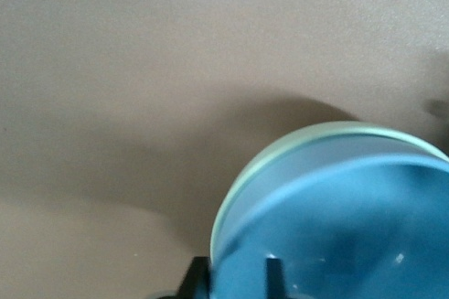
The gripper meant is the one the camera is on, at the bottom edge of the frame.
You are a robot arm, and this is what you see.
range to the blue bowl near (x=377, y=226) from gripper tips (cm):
9.1
